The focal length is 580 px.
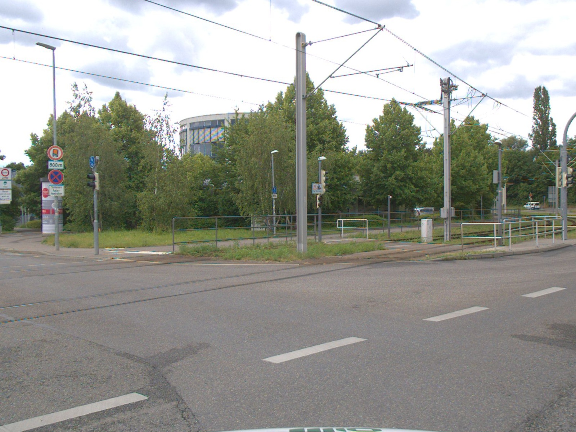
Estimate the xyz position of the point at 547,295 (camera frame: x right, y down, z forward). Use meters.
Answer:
(4.61, 1.35, 10.19)

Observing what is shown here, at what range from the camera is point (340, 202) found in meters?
49.0

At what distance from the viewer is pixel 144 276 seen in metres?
14.8

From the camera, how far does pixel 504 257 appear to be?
17668 millimetres

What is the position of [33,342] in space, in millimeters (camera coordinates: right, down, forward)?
(-3159, 1499, 7320)

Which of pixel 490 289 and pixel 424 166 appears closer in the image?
pixel 490 289

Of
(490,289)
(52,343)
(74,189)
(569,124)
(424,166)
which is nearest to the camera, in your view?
(52,343)

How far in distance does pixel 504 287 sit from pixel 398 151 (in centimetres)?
4082

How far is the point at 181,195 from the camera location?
116 feet

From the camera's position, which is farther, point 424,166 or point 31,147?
point 31,147

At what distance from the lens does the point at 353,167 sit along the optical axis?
48.7 meters

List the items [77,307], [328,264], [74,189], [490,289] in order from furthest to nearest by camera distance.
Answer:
1. [74,189]
2. [328,264]
3. [490,289]
4. [77,307]

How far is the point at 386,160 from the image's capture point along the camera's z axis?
50.7 metres

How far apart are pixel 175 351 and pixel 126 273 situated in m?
9.86

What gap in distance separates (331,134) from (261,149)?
21.1 ft

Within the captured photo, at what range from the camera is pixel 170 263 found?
18784mm

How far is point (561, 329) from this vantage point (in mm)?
7400

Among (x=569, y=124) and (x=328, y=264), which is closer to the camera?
(x=328, y=264)

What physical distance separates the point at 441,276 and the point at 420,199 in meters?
39.9

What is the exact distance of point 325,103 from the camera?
50.8 metres

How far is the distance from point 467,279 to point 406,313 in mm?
4703

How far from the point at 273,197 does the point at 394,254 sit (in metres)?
16.0

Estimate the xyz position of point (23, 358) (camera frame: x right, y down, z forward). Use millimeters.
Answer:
(-2983, 1526, 6650)
